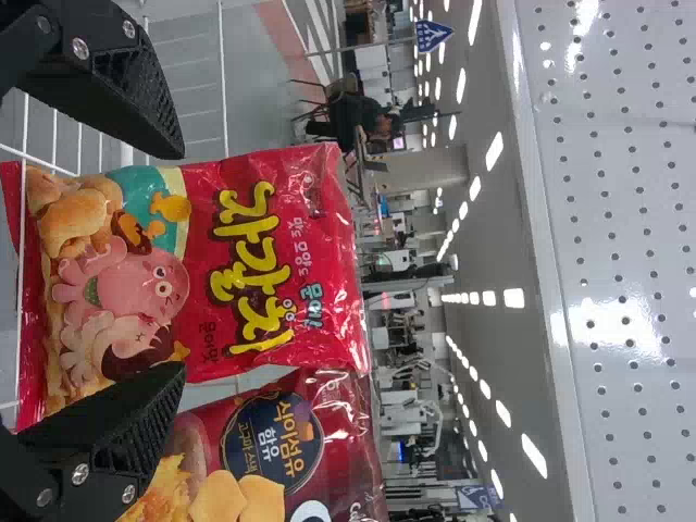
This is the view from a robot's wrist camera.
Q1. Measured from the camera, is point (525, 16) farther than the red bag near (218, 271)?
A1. yes

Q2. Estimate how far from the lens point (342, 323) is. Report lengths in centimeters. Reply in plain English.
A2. The camera is separated from point (342, 323) by 29.9 cm.

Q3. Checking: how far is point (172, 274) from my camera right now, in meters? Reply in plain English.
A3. The depth of point (172, 274) is 0.286 m.

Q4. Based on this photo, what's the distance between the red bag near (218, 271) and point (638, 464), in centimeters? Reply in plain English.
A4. Measured point to point, the red bag near (218, 271) and point (638, 464) are 32.0 cm apart.

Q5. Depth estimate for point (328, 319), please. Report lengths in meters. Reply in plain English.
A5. From the lens, point (328, 319) is about 0.294 m away.

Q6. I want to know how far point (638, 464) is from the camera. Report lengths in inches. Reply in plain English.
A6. The distance between the lens and point (638, 464) is 11.6 in.

